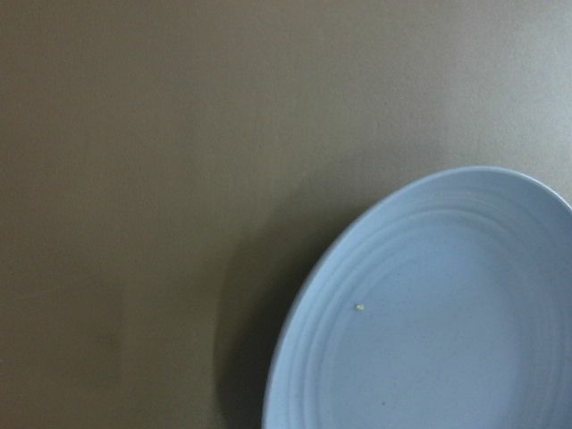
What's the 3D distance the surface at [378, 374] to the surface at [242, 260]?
95 mm.
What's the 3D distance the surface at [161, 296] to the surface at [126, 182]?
50 mm.
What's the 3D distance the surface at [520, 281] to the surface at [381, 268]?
101 mm.
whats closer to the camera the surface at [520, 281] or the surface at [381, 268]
The surface at [381, 268].
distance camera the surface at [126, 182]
169 mm.
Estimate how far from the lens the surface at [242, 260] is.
189 mm.
